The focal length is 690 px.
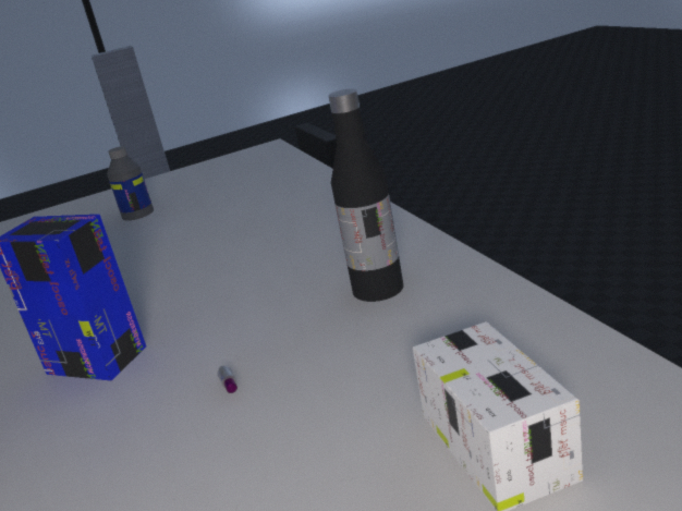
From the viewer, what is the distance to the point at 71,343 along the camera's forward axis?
2.359 ft

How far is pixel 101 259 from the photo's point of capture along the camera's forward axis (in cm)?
71.1

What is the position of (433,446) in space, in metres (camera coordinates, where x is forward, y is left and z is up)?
(0.551, -0.073, -0.152)

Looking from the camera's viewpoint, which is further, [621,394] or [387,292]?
[387,292]

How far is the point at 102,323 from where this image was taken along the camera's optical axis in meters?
0.71

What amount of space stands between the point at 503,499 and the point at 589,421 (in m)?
0.12

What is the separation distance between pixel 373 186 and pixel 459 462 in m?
0.31

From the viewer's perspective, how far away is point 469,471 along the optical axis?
512mm

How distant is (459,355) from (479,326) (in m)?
0.04

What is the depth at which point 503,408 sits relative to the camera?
0.47 metres

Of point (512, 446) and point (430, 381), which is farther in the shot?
point (430, 381)

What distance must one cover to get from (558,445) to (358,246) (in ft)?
1.10

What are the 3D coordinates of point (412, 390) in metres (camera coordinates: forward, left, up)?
(0.621, -0.064, -0.121)

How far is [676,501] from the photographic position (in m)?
0.47

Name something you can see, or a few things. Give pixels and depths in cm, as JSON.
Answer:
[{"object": "box", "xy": [71, 295], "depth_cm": 68.3}, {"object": "bottle", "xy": [129, 185], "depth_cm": 117.0}, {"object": "plug", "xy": [227, 379], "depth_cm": 66.5}]

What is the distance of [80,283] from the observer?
68.2 cm

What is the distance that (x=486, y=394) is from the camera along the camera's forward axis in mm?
484

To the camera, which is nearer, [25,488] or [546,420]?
[546,420]
